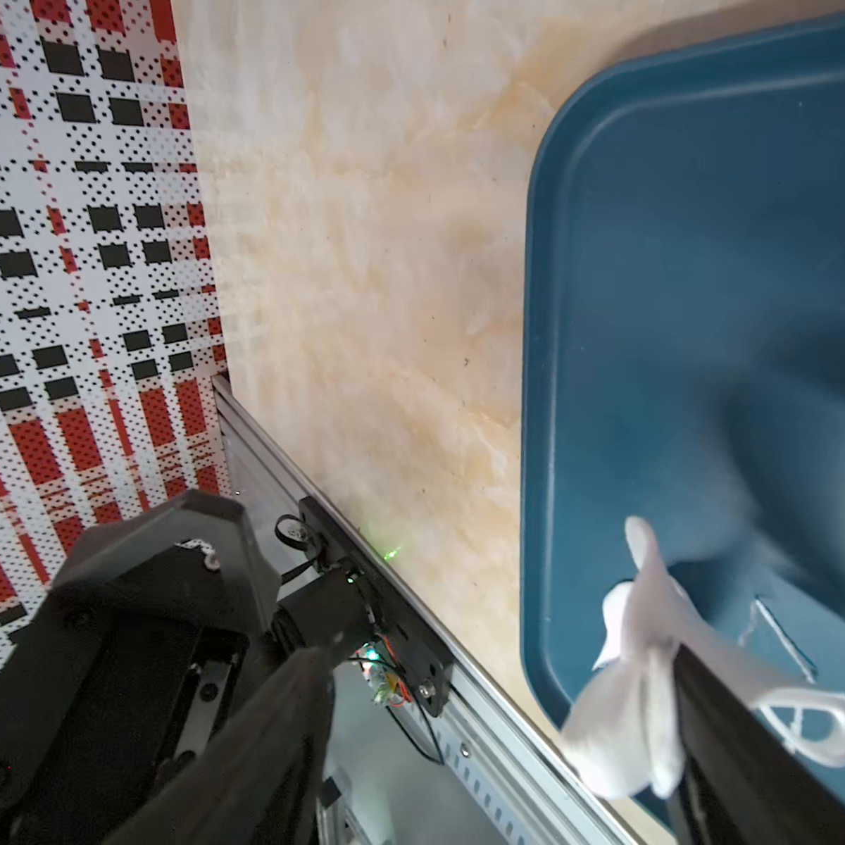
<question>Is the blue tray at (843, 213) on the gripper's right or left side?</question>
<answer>right</answer>
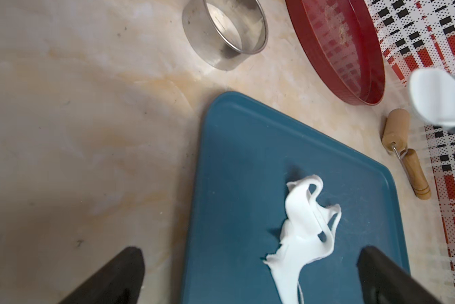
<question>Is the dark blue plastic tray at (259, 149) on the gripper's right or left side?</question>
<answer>right</answer>
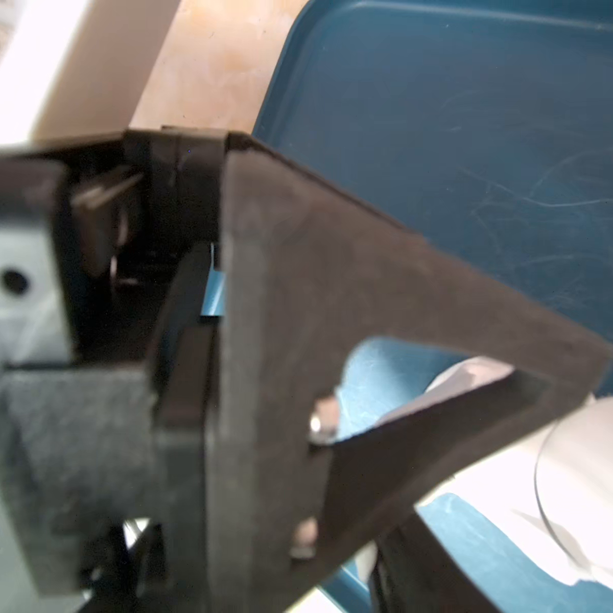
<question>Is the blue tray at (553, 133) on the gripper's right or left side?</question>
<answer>right</answer>
